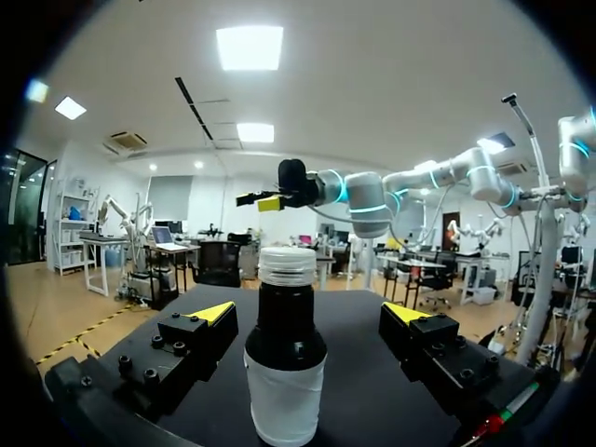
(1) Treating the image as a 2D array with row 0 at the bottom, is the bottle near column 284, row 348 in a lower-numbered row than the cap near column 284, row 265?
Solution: yes
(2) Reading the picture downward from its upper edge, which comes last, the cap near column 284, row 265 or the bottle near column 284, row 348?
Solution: the bottle
